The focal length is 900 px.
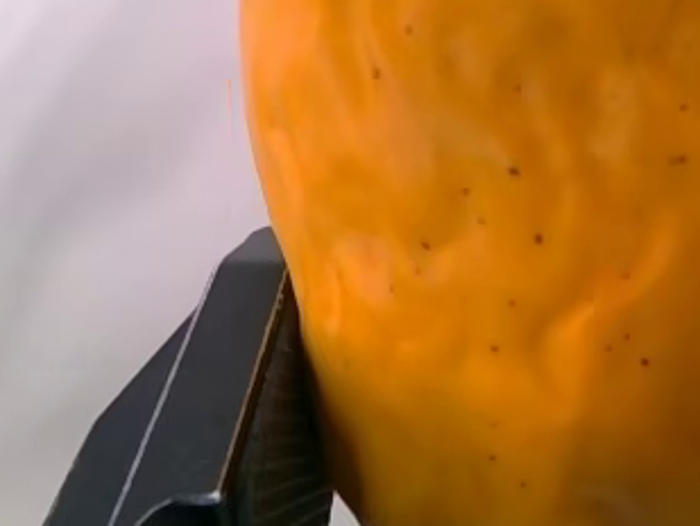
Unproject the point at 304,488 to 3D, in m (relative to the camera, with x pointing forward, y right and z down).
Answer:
(0.072, -0.003, 0.018)

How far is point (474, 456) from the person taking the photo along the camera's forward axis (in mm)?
63

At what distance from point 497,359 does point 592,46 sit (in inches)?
0.82

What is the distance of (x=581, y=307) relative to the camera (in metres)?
0.06

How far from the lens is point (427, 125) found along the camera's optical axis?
0.06 m

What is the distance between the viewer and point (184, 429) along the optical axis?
6.4cm

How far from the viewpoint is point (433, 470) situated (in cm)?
6.6

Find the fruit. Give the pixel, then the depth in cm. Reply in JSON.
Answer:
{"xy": [608, 121], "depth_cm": 5.2}

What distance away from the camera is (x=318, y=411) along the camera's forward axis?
73 mm

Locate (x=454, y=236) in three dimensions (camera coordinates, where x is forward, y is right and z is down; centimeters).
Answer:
(5.7, 0.7, -0.2)

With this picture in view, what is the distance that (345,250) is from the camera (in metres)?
0.06

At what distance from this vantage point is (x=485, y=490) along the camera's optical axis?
6.4 cm

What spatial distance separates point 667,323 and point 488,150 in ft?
0.05

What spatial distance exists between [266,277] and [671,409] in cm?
3.4
